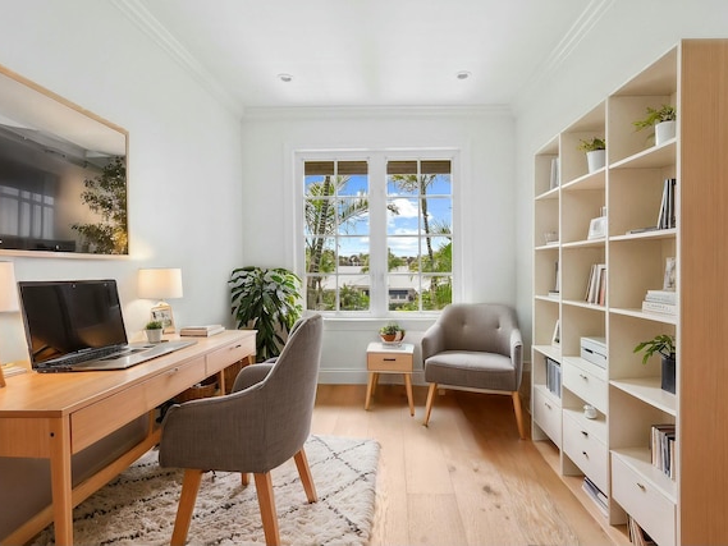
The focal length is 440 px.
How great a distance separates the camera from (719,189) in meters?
1.52

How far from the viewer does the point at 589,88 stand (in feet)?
8.87

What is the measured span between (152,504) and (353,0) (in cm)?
279

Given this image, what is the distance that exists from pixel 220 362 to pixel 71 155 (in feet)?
4.14

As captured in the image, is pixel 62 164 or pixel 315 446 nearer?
pixel 62 164

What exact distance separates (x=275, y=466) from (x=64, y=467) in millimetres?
717

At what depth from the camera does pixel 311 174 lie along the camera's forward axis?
4.27 metres

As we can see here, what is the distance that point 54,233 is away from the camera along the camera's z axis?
1.94 metres

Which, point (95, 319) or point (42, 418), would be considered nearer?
point (42, 418)

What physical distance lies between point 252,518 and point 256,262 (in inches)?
102

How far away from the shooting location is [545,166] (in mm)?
2987

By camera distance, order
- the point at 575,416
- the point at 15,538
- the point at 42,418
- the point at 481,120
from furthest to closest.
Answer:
1. the point at 481,120
2. the point at 575,416
3. the point at 15,538
4. the point at 42,418

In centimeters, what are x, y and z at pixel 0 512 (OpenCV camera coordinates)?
(-140, 92, 167)

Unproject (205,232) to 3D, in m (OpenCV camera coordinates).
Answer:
(-1.22, -0.32, 3.37)

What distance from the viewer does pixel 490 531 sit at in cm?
193

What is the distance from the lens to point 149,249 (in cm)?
264

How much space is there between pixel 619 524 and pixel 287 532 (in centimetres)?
145

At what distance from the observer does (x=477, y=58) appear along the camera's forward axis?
3.14m

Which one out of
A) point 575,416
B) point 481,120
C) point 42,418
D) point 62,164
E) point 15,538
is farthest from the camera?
point 481,120

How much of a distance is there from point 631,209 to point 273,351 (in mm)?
2780

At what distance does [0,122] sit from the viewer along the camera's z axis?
1.68m

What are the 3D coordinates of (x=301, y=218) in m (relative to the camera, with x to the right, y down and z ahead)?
(-0.61, -0.53, 4.25)

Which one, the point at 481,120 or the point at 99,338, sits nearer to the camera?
the point at 99,338
